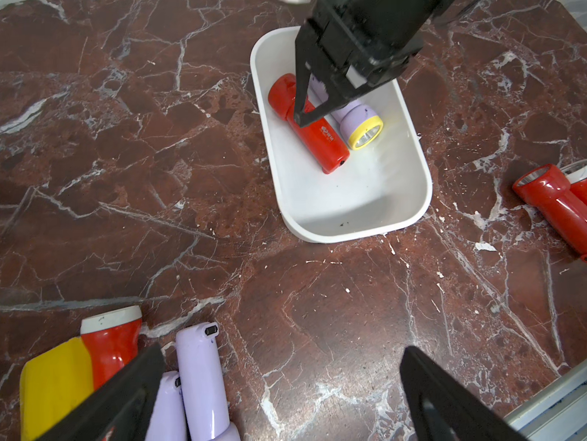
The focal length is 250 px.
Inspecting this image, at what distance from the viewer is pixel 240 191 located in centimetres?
30.4

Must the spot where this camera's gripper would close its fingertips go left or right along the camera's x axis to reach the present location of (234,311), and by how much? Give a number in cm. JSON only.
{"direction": "left", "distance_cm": 6.0}

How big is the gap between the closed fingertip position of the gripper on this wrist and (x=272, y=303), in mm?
185

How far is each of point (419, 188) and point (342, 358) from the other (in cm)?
19.0

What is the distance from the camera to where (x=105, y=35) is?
13.18 inches

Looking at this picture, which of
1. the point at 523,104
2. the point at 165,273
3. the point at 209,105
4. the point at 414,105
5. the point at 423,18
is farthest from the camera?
the point at 523,104

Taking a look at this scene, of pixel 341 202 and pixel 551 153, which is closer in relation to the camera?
pixel 341 202

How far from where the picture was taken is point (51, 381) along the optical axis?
216 millimetres

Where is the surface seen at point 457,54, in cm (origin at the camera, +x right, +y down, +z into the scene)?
(26.2, -25.0, 41.0)

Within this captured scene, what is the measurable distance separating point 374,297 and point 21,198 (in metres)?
0.421

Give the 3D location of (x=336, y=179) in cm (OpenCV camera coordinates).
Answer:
(5.5, -5.0, 32.3)

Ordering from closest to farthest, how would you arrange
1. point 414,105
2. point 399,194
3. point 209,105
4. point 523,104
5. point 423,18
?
1. point 423,18
2. point 399,194
3. point 209,105
4. point 414,105
5. point 523,104

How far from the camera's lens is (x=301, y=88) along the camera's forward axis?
0.238 meters

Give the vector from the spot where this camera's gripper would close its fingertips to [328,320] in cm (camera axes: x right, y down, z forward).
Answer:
(4.3, 5.4, 18.4)

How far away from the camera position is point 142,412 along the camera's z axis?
8.2 cm

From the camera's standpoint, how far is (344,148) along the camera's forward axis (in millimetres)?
295

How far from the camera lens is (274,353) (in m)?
0.263

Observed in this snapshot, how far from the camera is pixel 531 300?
31.8 centimetres

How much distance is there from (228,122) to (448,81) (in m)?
0.342

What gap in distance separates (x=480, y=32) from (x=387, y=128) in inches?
11.77

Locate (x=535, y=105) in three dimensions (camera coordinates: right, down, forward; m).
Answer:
(0.375, -0.167, 0.403)

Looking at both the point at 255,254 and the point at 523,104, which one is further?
the point at 523,104

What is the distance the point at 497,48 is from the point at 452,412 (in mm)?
559

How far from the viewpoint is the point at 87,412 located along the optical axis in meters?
0.061

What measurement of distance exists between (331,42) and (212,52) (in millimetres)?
238

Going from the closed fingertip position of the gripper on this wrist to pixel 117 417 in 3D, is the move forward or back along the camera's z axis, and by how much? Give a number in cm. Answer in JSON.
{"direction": "back", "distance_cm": 2.6}

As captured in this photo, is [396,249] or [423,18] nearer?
[423,18]
